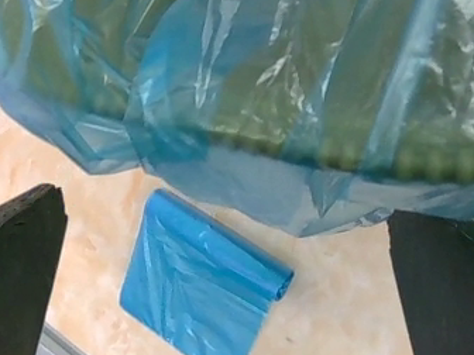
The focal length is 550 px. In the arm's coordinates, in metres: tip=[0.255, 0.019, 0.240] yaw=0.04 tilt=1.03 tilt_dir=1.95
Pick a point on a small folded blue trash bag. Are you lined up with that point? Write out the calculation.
Small folded blue trash bag: pixel (205, 283)
Spot straight below the gripper: (403, 179)
Error right in the image: about -0.136 m
Error up in the image: about -0.076 m
Image right, in the arm's axes = (cos(yaw), sin(yaw)) = (cos(0.04), sin(0.04)) = (0.999, 0.040)
Image up, in the arm's axes = (-sin(yaw), cos(yaw)) = (-0.040, 0.999)
Move = error right * image right + error up * image up = -0.136 * (0.999, 0.040) + (-0.076) * (-0.040, 0.999) = (-0.133, -0.081) m
Target = tip + move = (0.255, 0.019) + (-0.133, -0.081) = (0.122, -0.062) m
Length of the move = sqrt((-0.133)^2 + (-0.081)^2) = 0.156 m
Lined up (within 0.02 m)? 0.156 >= 0.02, so no
